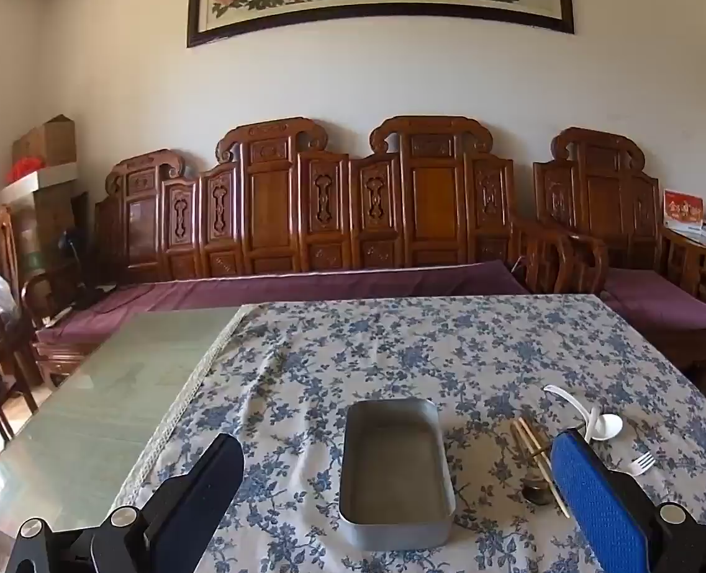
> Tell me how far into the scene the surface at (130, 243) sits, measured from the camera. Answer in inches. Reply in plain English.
In this image, the depth of the surface at (130, 243) is roughly 68.7 in.
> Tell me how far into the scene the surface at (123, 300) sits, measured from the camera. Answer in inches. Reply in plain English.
In this image, the depth of the surface at (123, 300) is roughly 59.2 in.
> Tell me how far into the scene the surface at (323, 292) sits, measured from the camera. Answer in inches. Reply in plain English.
In this image, the depth of the surface at (323, 292) is roughly 55.0 in.
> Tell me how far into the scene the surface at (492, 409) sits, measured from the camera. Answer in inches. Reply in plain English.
In this image, the depth of the surface at (492, 409) is roughly 21.4 in.
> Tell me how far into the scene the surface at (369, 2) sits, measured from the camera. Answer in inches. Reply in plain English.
In this image, the depth of the surface at (369, 2) is roughly 53.9 in.
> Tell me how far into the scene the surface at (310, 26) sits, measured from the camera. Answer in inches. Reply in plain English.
In this image, the depth of the surface at (310, 26) is roughly 56.8 in.
